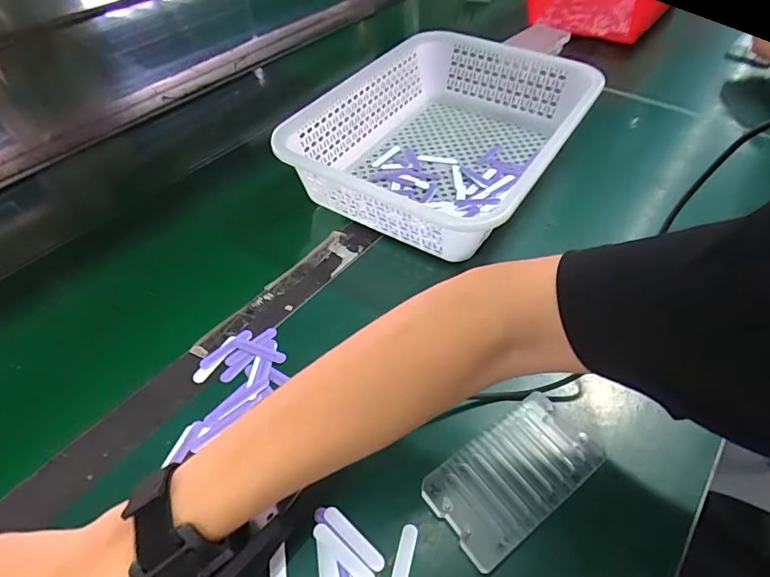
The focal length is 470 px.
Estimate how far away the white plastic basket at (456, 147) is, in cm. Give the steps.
Edges: (272, 149), (603, 77)
Physical size ~ 41.7 cm
Size in pixels = sqrt((603 - 272)**2 + (149 - 77)**2) = 339 px
Distance = focal length * physical size / size in pixels = 470 * 41.7 / 339 = 57.8 cm
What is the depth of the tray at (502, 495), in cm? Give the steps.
Edges: (460, 546), (582, 429)
Physical size ~ 12.2 cm
Size in pixels = sqrt((582 - 460)**2 + (546 - 429)**2) = 169 px
Distance = focal length * physical size / size in pixels = 470 * 12.2 / 169 = 33.9 cm
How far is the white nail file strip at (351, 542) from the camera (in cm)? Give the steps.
Edges: (320, 508), (384, 566)
Physical size ~ 5.8 cm
Size in pixels = sqrt((384 - 320)**2 + (566 - 508)**2) = 86 px
Distance = focal length * physical size / size in pixels = 470 * 5.8 / 86 = 31.7 cm
